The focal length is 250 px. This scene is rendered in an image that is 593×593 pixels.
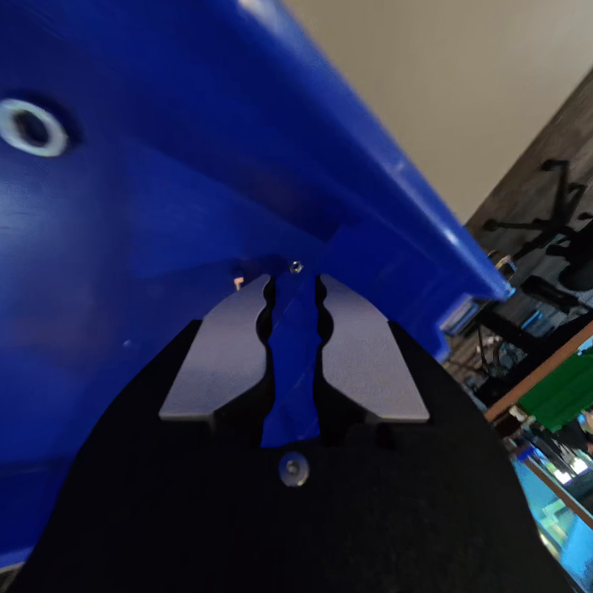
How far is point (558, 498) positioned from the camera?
4271mm

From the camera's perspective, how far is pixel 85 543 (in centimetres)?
4.0

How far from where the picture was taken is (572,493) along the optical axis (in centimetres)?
408.8

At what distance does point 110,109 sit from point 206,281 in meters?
0.089

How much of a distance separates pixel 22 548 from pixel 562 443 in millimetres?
3511

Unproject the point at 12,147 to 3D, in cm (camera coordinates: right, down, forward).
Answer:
(-10.5, -5.5, 9.2)

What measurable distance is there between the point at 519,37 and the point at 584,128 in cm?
197.4

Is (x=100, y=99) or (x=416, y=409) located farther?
(x=100, y=99)

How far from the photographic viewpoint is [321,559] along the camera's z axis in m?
0.039

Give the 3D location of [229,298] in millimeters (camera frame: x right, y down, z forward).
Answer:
(-28, 1, 106)

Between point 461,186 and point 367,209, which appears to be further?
point 461,186

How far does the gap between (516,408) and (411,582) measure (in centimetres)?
137.7

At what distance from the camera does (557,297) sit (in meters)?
1.679

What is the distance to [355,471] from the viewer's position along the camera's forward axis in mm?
49

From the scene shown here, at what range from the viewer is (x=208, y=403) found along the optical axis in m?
0.065

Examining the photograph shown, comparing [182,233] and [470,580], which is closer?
[470,580]

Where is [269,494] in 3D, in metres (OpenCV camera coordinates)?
(-0.005, 0.036, 0.046)

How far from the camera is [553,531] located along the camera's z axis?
4.172 metres

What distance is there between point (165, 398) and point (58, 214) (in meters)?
0.103

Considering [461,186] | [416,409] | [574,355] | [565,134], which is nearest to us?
[416,409]

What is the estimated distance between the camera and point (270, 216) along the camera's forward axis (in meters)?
0.149

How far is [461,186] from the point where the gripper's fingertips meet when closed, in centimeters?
17.0

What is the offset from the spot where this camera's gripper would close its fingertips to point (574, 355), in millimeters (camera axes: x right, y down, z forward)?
(1026, 225, 774)

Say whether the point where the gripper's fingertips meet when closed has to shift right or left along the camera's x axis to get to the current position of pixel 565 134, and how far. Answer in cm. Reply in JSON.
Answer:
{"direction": "right", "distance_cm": 139.3}

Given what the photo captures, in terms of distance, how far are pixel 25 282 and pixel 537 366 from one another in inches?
55.43

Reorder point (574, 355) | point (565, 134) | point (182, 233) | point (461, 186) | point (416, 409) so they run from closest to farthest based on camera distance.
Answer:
point (416, 409) → point (182, 233) → point (461, 186) → point (574, 355) → point (565, 134)

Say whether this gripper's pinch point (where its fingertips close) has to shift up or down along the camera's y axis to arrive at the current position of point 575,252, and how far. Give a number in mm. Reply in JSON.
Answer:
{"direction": "up", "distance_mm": 221}
